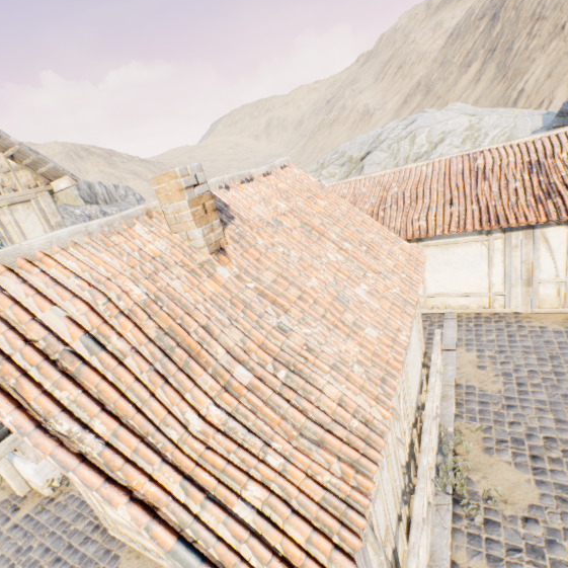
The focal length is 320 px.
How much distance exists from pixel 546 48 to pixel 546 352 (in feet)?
146

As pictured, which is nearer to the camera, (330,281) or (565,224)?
(330,281)

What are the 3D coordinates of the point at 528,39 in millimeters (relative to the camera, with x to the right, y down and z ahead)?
(28240, -28302, 39973)

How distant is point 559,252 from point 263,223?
8.32 m

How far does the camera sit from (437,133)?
21.5 meters

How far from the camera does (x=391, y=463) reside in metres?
4.43

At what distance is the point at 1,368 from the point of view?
246 centimetres

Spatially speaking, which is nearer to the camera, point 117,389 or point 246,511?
point 246,511

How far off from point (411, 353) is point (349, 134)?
258ft

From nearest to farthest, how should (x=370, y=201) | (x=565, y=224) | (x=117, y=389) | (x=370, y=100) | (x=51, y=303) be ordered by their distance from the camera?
(x=117, y=389)
(x=51, y=303)
(x=565, y=224)
(x=370, y=201)
(x=370, y=100)

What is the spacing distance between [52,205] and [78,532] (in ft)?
26.1

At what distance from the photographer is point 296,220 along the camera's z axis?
6.45 meters

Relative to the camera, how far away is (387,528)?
13.6 feet

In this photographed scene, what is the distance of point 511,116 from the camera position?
23314 millimetres

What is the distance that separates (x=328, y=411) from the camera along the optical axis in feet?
12.0

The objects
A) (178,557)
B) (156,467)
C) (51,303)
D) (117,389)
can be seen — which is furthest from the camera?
(51,303)

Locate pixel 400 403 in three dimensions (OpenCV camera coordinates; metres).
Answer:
(1.88, 1.95, 5.33)

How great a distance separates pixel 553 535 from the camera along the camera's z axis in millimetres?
4947

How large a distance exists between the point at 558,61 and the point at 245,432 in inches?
1896

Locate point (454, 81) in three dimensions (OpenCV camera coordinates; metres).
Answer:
(25.52, -30.49, 51.17)

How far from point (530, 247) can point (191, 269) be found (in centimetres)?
941

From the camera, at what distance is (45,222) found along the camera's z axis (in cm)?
826

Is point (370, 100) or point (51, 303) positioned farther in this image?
point (370, 100)
